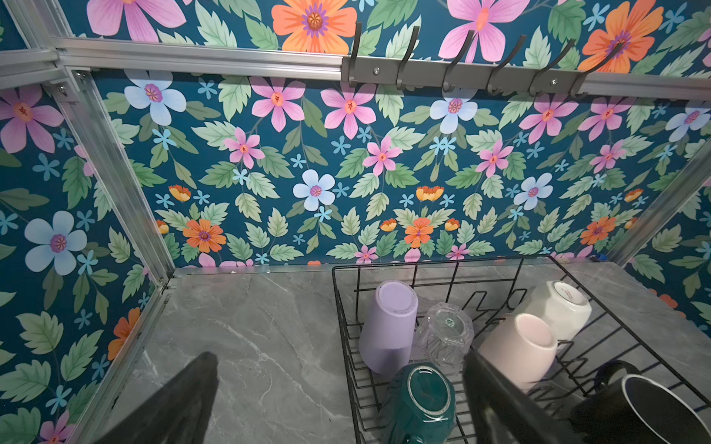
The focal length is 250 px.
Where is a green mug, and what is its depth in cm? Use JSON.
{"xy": [418, 412], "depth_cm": 26.1}
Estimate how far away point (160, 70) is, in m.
0.356
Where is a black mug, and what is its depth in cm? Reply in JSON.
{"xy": [633, 412], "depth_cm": 28.1}
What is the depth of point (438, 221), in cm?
59.6
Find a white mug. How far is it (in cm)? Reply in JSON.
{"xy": [556, 301], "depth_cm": 38.5}
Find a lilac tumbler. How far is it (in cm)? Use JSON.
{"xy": [389, 327], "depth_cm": 34.3}
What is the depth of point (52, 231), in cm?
35.6
